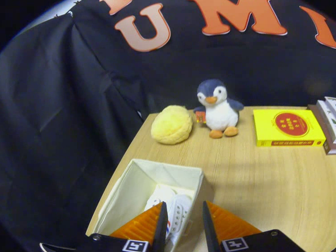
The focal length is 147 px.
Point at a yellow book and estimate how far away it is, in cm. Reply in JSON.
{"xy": [287, 127], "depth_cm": 39.9}
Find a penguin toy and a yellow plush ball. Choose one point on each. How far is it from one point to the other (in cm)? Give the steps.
Penguin toy: pixel (217, 108), depth ≈ 46.0 cm
Yellow plush ball: pixel (171, 124), depth ≈ 49.7 cm
Difference across the image ≈ 16.2 cm
Depth difference = 49.7 − 46.0 = 3.7 cm
Straight-line distance = √(difference across the image² + depth difference²) = √(16.2² + 3.7²) = 16.6 cm
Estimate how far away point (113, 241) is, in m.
0.065
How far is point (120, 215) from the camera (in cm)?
31.2
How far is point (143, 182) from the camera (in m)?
0.387
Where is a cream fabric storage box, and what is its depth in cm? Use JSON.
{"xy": [141, 174], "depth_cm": 38.3}
